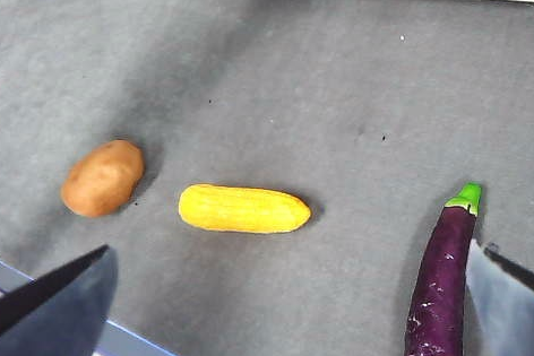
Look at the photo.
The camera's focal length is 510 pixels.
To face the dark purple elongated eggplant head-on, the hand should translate 104 millimeters to the right and 149 millimeters down.
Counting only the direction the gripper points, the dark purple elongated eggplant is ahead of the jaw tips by 204 millimeters.
